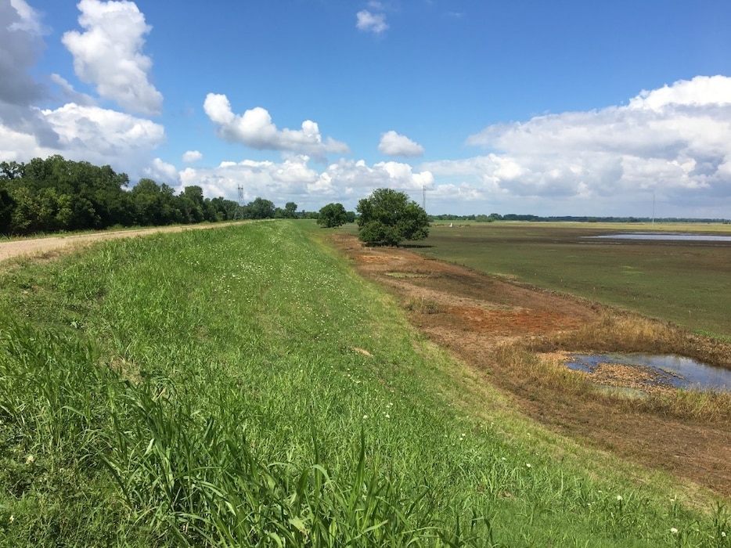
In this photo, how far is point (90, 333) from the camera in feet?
23.3

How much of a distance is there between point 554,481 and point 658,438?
6070 millimetres

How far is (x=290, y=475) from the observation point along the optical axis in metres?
3.69

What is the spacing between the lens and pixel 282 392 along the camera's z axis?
6.98 meters

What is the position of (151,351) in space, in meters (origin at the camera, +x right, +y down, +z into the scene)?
(-3.50, 1.26, 6.88)

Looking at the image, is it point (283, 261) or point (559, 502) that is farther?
point (283, 261)

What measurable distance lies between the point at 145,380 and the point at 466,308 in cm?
2254

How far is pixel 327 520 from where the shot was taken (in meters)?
2.88

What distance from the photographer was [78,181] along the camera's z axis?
62.3 metres

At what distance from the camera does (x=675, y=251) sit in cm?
6838

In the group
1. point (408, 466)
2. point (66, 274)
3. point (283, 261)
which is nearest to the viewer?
point (408, 466)

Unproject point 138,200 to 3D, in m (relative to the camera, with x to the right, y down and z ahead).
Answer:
(-38.85, -12.55, 72.12)

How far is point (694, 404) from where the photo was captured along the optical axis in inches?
482

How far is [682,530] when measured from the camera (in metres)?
5.38

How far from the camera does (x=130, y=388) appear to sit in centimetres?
438

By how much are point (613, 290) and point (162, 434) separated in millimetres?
35379

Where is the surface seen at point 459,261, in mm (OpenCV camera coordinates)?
(11702, -1518, 52625)

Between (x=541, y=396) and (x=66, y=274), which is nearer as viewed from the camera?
(x=66, y=274)

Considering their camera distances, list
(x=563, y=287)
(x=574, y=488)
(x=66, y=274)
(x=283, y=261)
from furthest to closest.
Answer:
(x=563, y=287) > (x=283, y=261) > (x=66, y=274) > (x=574, y=488)

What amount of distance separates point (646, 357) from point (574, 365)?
3.86 metres

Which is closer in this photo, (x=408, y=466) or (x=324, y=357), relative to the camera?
(x=408, y=466)

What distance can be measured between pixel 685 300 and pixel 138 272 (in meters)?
32.6

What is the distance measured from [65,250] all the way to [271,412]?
986 centimetres
